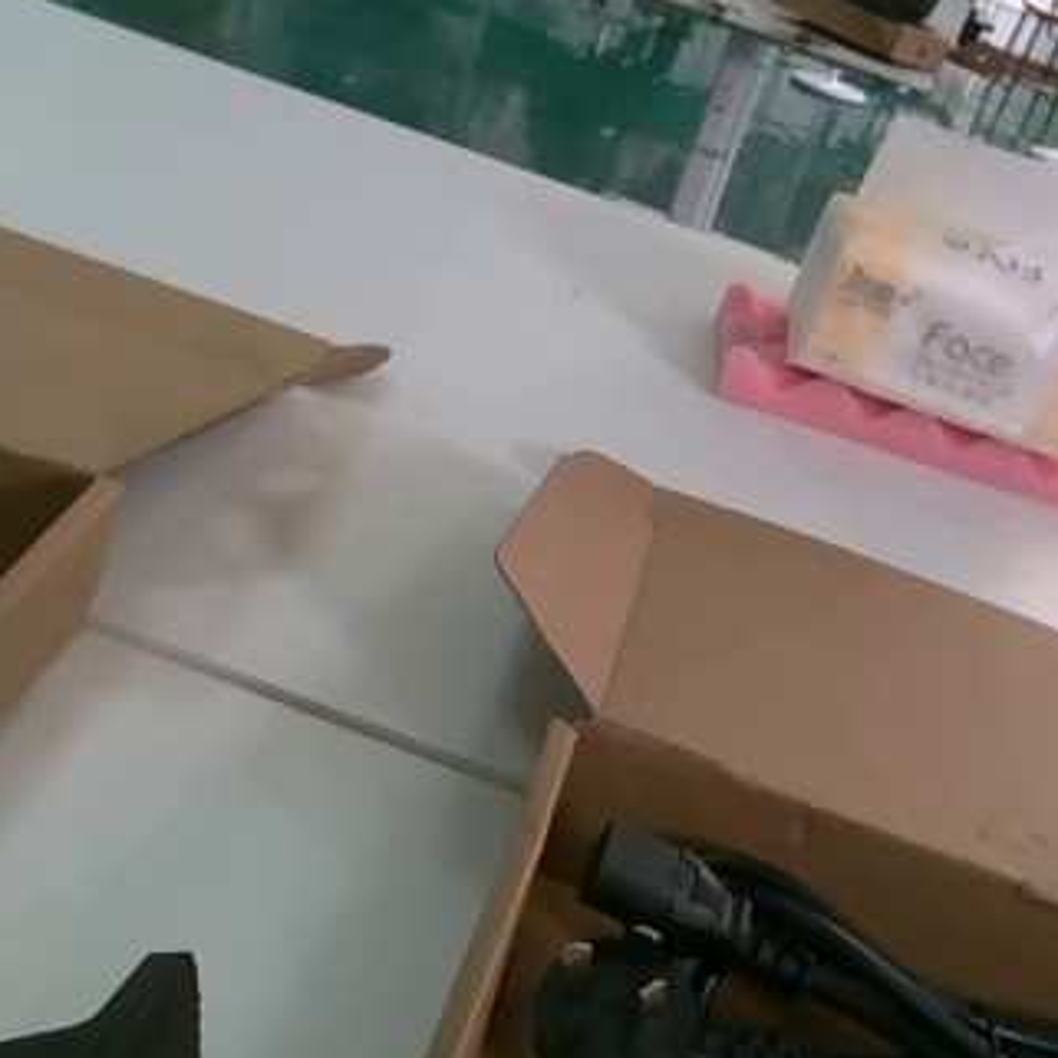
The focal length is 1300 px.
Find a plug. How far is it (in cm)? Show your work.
Position in the image: (617, 1006)
Edge pixels: (534, 1028), (699, 1020)
Apparent span = √((699 − 534)² + (1028 − 1020)²) = 165 px
True span ≈ 3.6 cm
Depth = focal length × true span / apparent span = 1300 × 3.6 / 165 = 28.4 cm
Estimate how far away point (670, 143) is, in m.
4.279
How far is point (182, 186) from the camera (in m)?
0.691
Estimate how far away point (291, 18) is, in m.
4.214
